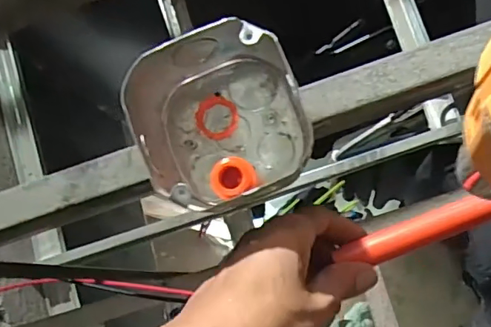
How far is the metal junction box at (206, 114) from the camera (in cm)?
28.8
